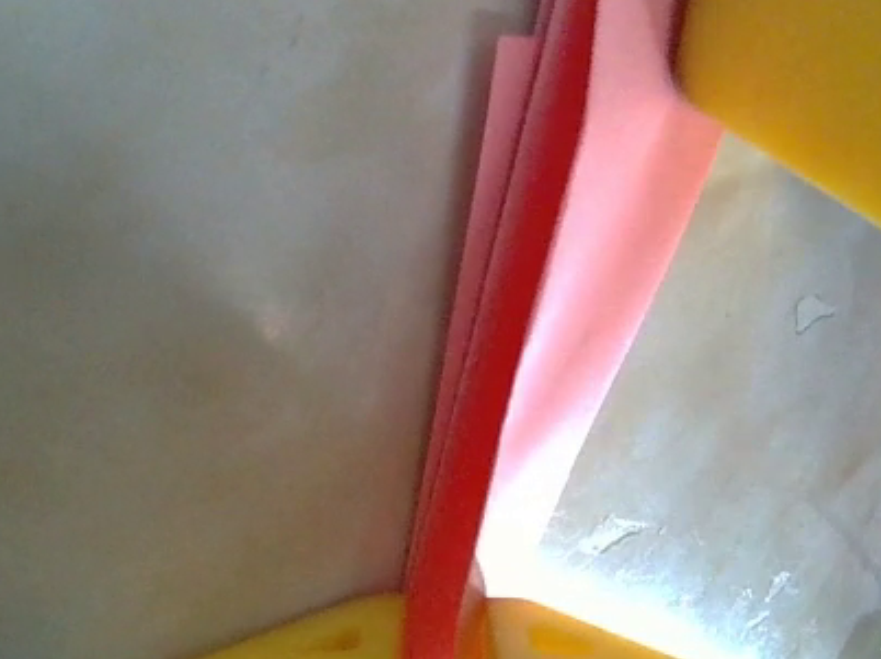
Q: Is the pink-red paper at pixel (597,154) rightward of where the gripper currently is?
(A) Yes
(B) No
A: A
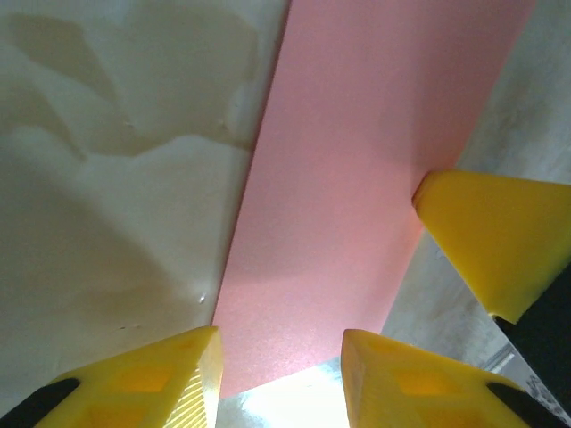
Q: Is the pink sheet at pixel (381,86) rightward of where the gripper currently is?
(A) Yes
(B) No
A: A
